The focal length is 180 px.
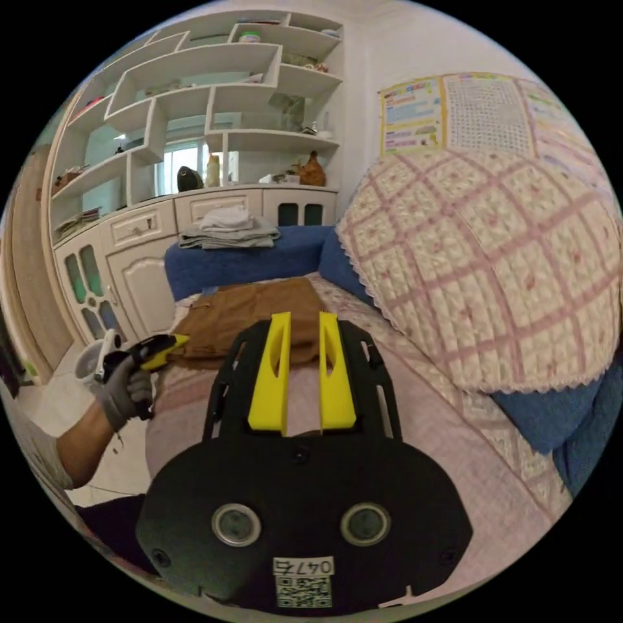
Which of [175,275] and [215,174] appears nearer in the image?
[175,275]

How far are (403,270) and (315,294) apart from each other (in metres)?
0.335

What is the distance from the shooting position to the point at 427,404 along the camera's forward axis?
30.3cm

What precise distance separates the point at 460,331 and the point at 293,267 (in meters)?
0.694

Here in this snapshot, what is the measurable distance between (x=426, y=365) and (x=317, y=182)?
1.342 m

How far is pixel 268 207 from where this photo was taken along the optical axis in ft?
3.326

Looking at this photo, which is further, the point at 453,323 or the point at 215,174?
the point at 215,174

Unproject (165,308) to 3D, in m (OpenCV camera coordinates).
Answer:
(-0.993, -0.057, 1.043)

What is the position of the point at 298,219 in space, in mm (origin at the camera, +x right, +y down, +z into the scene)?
(-70, -657, 1137)

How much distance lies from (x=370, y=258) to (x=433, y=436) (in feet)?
1.638

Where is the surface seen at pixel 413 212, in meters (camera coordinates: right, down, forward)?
(0.310, -0.309, 0.443)

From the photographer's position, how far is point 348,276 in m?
0.643

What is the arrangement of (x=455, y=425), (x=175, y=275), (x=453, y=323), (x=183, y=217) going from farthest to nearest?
(x=183, y=217), (x=175, y=275), (x=453, y=323), (x=455, y=425)

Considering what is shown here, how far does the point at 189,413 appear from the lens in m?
0.282

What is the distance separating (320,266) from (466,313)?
0.629m

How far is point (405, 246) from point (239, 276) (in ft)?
2.087

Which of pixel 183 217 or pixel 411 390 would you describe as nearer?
pixel 411 390

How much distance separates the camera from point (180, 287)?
2.148ft

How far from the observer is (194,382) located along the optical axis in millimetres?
346

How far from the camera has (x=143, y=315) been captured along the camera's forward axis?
97.9cm

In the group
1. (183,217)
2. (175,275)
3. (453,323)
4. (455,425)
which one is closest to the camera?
(455,425)

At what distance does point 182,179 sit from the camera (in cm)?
76.5

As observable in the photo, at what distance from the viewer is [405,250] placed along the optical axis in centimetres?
44.9
